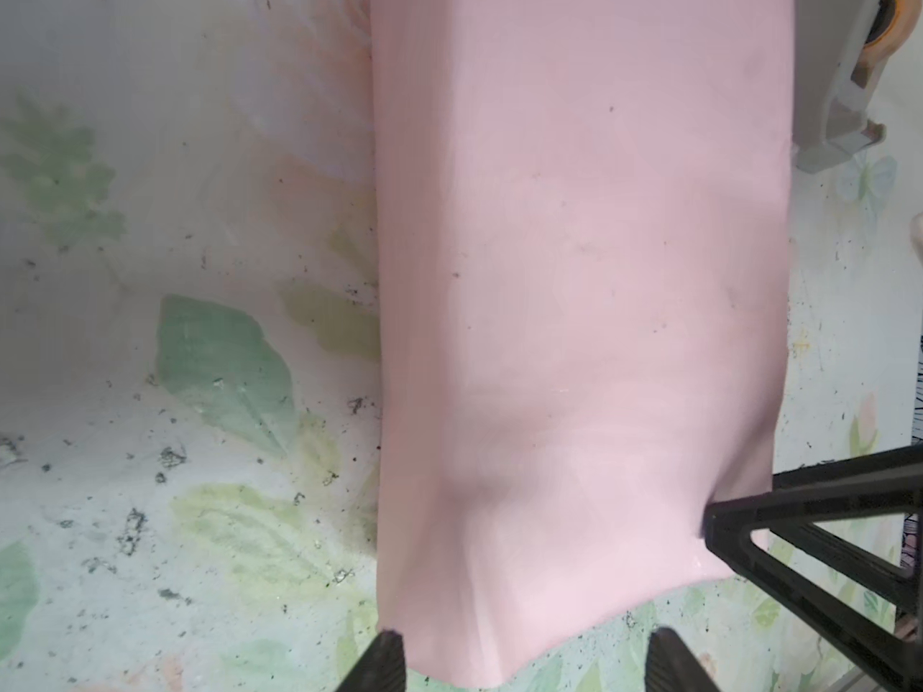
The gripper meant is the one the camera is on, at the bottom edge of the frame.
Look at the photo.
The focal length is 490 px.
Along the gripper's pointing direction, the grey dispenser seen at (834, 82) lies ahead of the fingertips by 28.0 cm.
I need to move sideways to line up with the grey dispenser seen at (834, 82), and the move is 19.2 cm right.
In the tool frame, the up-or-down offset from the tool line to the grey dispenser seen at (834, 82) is 11.0 cm up.
